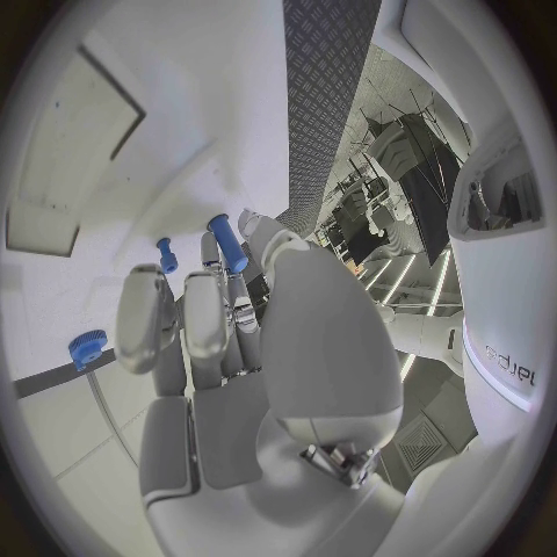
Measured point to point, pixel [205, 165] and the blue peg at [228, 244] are 5 cm apart.
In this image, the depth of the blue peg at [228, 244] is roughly 12 cm.
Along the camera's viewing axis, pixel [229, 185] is 11 cm out.
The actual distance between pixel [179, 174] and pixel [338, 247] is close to 357 cm.
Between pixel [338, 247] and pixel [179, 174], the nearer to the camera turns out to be pixel [179, 174].
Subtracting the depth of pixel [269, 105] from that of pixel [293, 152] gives 6 cm.
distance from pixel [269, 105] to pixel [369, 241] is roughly 313 cm
